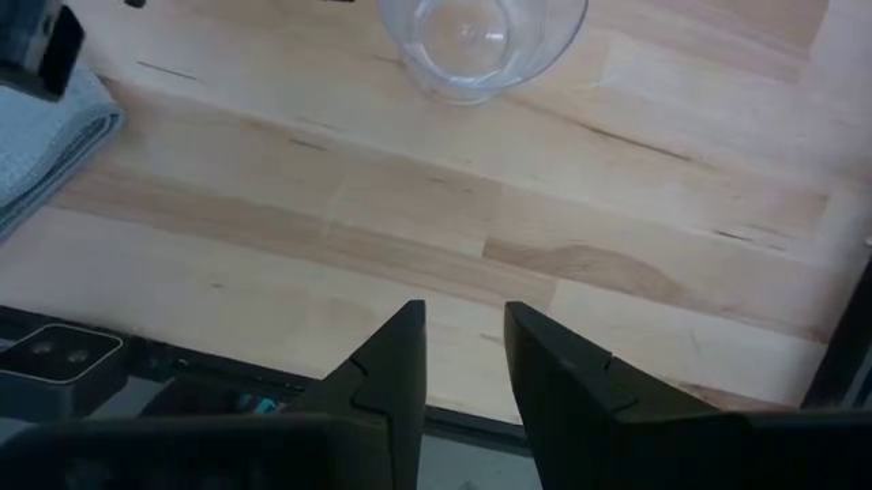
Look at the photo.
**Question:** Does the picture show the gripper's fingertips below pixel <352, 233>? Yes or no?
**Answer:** Yes.

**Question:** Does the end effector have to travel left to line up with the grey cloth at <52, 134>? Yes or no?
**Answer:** yes

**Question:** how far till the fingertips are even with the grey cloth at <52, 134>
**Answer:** Approximately 0.122 m.

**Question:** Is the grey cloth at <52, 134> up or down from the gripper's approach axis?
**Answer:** Up.

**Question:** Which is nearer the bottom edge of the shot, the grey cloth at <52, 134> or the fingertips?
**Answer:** The fingertips.

